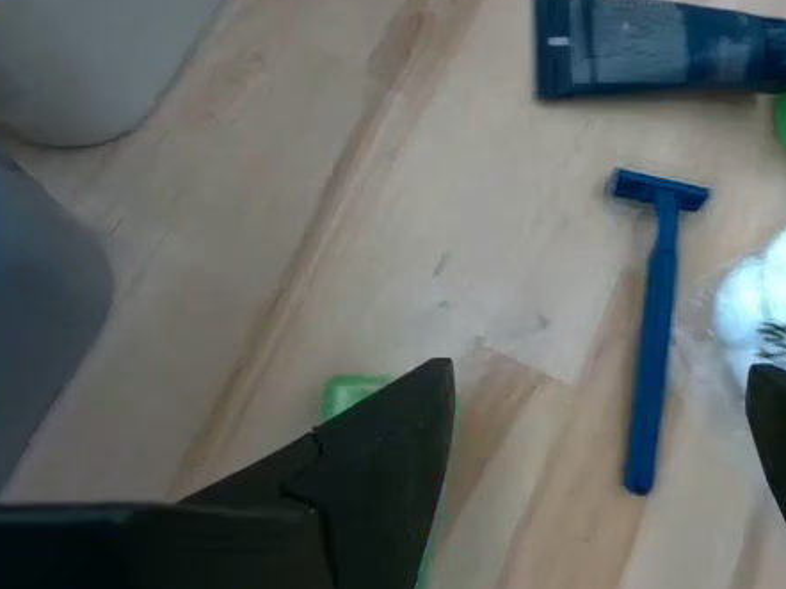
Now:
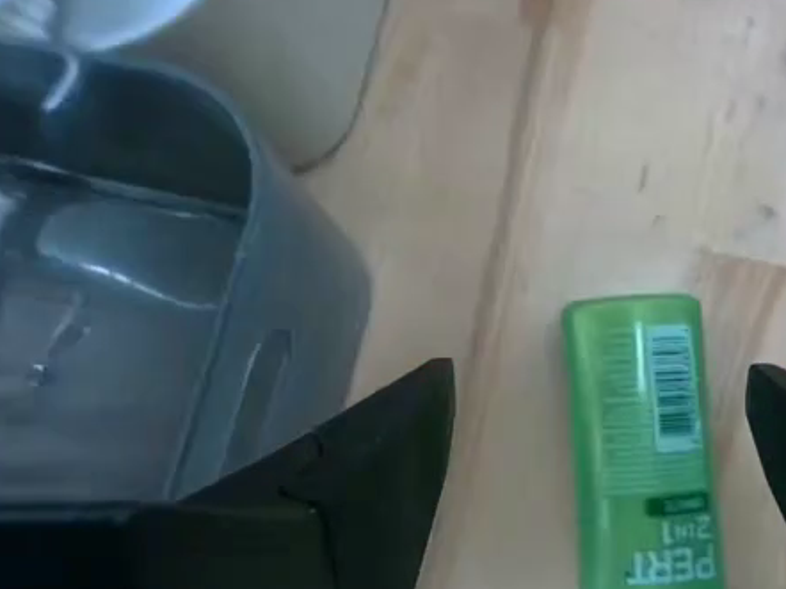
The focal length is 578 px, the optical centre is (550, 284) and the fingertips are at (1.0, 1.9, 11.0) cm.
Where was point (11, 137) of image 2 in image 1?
out of view
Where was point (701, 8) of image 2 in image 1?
[539, 120]
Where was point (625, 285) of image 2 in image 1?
[397, 361]
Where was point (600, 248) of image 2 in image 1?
[382, 320]
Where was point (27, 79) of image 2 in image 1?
out of view
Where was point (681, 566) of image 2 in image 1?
out of view
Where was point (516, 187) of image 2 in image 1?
[316, 240]
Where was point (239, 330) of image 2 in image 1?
out of view
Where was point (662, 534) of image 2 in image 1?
out of view
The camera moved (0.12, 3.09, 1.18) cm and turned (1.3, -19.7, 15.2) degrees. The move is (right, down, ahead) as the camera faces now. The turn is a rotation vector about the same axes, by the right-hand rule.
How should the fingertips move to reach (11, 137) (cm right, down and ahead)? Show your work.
Same point in image 1: out of view, so can't triangulate
Depth by eye ≈ 15.9 cm
Right of the camera ≈ -15.0 cm
Down from the camera ≈ -4.1 cm
Offset = (right, down, depth) − fingertips = (-15.0, -4.1, 15.9) − (1.0, 1.9, 11.0) = (-16.0, -6.0, 4.9) cm
Would closing now pinch that exact spot? no
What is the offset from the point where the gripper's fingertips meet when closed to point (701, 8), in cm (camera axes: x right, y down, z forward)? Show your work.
Same point in image 1: (539, 120)
Lens distortion: small
With the camera's turn undone = (539, 120) rotated by (-1.3, 19.7, -15.2) degrees = (698, 110)
Disparity in y = 110 − 8 = 102 px
Pixels from centre = 110 − 284 = -174 px
Depth = (focal length × move down − pixels from centre × move ahead) / disparity = (578 × 3.09 − (-174) × 1.18) / 102 = (1786.02 − (-205.32)) / 102 = 1991.34 / 102 = 19.5 cm
Right of the camera ≈ 5.2 cm
Down from the camera ≈ -9.5 cm
Offset = (right, down, depth) − fingertips = (5.2, -9.5, 19.5) − (1.0, 1.9, 11.0) = (4.2, -11.4, 8.5) cm
Would closing now pinch that exact spot? no
